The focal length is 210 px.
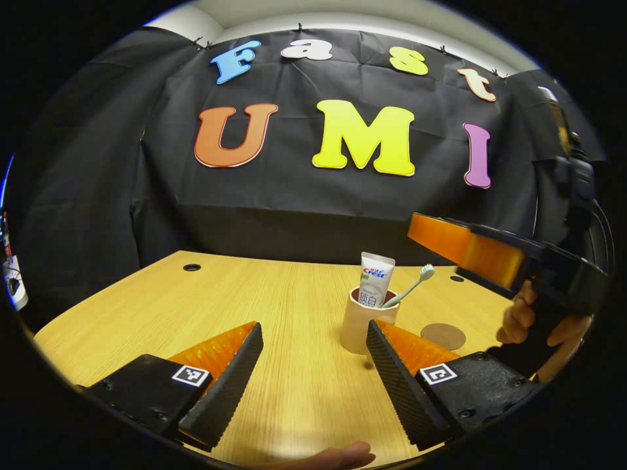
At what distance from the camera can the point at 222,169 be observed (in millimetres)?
582

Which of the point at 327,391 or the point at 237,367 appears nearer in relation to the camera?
the point at 237,367

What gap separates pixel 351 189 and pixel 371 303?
444 mm

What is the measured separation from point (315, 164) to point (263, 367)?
1.907 feet

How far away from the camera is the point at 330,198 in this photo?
608mm

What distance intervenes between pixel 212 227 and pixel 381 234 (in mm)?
538

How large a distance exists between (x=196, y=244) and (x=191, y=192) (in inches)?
7.92

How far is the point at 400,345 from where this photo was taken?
0.324 feet

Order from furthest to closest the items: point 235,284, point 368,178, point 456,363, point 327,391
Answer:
point 368,178 > point 235,284 > point 327,391 > point 456,363

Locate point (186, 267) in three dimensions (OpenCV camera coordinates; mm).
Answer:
(-348, 100, 491)

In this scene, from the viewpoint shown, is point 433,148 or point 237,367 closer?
point 237,367

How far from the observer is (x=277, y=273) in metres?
0.540

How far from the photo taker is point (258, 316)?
1.061ft

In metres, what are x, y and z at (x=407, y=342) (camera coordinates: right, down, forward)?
(0.056, 0.073, 0.101)

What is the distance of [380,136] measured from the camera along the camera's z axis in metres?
0.579

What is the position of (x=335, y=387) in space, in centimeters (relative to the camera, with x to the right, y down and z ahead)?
(2.4, 20.0, 18.0)

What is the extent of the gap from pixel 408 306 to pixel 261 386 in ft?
1.092

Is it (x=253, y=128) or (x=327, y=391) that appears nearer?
(x=327, y=391)

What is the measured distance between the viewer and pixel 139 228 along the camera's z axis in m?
0.544

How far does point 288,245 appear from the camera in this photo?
64.0cm

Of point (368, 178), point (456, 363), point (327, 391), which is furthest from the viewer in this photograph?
point (368, 178)

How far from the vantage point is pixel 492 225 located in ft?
2.040

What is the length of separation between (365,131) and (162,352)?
0.772 meters
